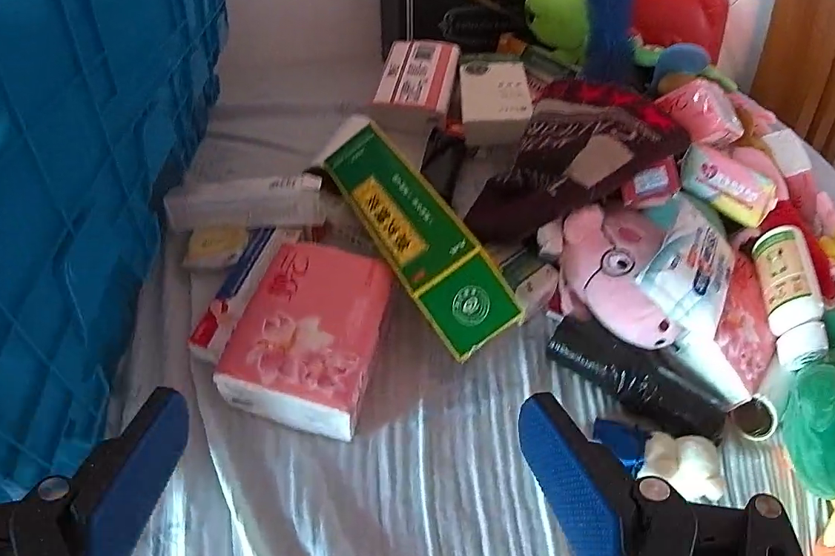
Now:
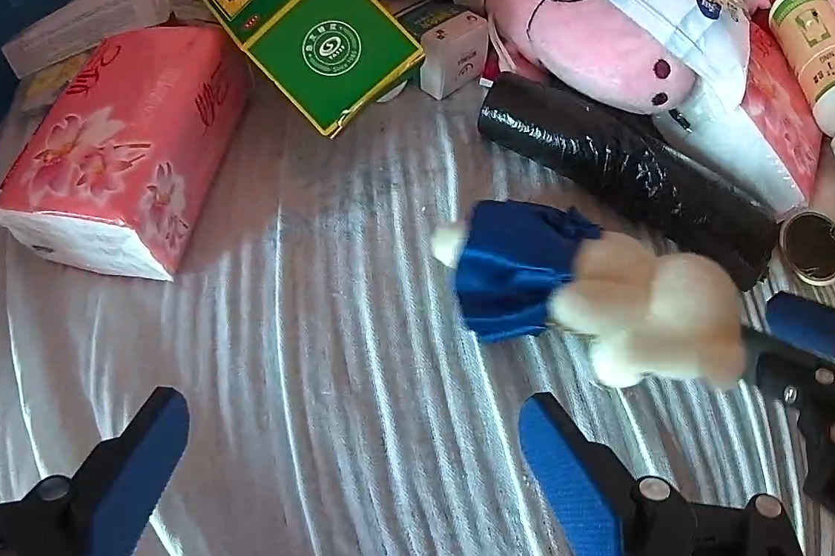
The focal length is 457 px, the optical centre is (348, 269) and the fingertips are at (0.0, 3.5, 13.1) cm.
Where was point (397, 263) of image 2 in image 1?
[493, 441]
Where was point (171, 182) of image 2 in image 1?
[364, 382]
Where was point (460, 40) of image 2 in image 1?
[541, 291]
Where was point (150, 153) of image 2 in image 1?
[356, 365]
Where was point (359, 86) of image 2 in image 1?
[483, 332]
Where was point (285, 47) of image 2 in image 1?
[441, 301]
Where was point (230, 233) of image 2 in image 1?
[386, 411]
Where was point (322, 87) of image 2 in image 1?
[461, 331]
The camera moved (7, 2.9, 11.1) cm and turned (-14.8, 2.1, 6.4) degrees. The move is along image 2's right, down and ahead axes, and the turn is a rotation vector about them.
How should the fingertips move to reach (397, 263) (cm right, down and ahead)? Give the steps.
Same point in image 1: (493, 441)
Lens distortion: too large to triangulate
Depth by eye: about 17.4 cm
Right of the camera = (x - centre x) * depth / focal length = (397 - 348) * 17.4 / 457 = 1.9 cm
Down from the camera = (y - centre y) * depth / focal length = (263 - 269) * 17.4 / 457 = -0.2 cm
Offset = (right, down, depth) - fingertips = (1.9, -0.2, 17.4) - (0.0, 3.5, 13.1) = (1.9, -3.7, 4.3) cm
Between the fingers? no
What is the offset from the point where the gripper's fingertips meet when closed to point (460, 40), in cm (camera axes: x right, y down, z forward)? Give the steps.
Same point in image 1: (541, 291)
Lens distortion: too large to triangulate
Depth by eye: about 19.0 cm
Right of the camera: about 5.2 cm
Down from the camera: about -10.7 cm
Offset = (right, down, depth) - fingertips = (5.2, -10.7, 19.0) - (0.0, 3.5, 13.1) = (5.2, -14.2, 5.9) cm
Between the fingers? no
